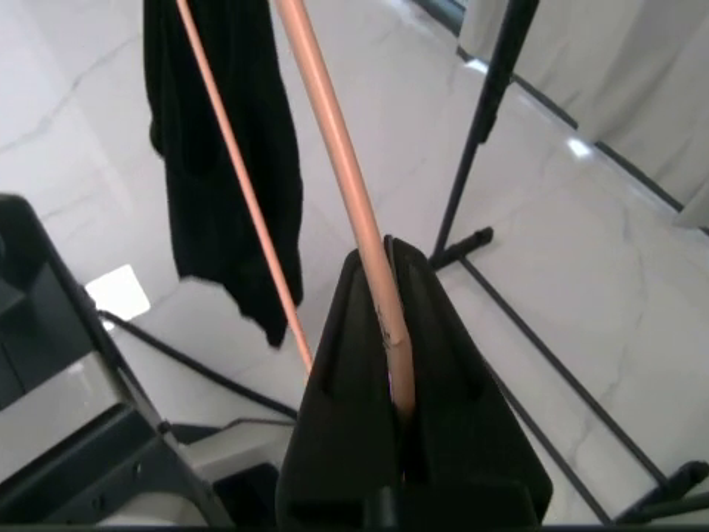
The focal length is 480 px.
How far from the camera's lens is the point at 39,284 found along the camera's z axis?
404mm

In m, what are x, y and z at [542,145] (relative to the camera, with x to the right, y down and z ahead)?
(0.612, -0.394, 1.574)

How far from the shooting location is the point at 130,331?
117.2 cm

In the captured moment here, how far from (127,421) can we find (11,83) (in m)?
1.75

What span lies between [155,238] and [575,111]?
4.504 ft

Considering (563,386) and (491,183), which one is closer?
(563,386)

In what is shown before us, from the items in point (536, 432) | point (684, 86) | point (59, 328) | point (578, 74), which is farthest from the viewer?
point (578, 74)

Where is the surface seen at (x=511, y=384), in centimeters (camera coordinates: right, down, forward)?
(37.6, 28.5, 115.6)

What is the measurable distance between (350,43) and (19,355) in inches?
67.56

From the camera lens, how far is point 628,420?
112.9 cm

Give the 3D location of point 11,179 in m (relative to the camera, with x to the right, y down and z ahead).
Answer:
(-1.025, -0.258, 1.381)

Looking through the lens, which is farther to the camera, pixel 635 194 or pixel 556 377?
pixel 635 194

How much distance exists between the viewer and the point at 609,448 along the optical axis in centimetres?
109.4

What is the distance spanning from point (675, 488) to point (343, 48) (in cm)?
166.8

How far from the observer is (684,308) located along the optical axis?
129.0 centimetres

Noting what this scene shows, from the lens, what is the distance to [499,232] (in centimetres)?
139.5

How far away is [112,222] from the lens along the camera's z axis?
52.26 inches

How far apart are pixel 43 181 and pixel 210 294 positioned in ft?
2.17

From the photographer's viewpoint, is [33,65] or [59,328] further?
[33,65]

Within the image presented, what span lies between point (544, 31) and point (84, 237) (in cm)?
155.9

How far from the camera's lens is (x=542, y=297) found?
129.0 centimetres

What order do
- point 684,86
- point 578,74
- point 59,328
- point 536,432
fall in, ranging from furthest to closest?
point 578,74 → point 684,86 → point 536,432 → point 59,328

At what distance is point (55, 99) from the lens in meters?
1.55
